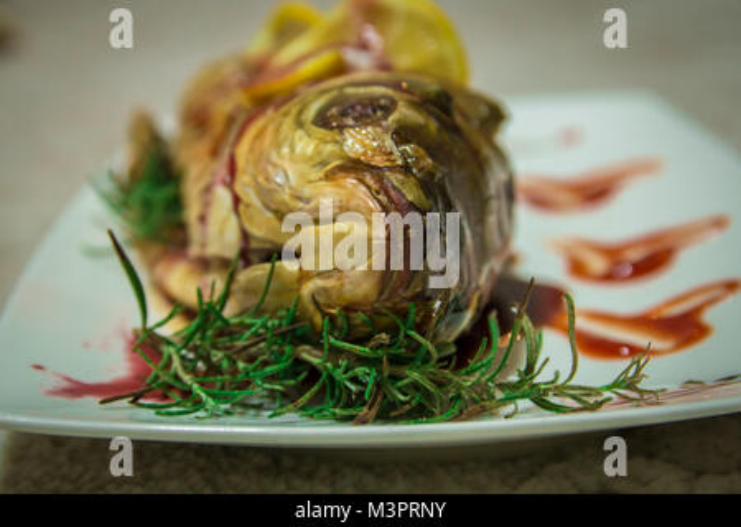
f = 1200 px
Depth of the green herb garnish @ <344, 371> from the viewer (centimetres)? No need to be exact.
~30 cm

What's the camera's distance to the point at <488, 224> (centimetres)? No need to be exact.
~33 cm

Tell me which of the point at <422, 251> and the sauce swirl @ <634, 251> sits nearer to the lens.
The point at <422, 251>

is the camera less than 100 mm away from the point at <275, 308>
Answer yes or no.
No

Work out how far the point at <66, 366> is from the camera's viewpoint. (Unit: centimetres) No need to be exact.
~32 cm

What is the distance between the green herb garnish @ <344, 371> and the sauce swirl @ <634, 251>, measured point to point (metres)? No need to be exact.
~0.14 m

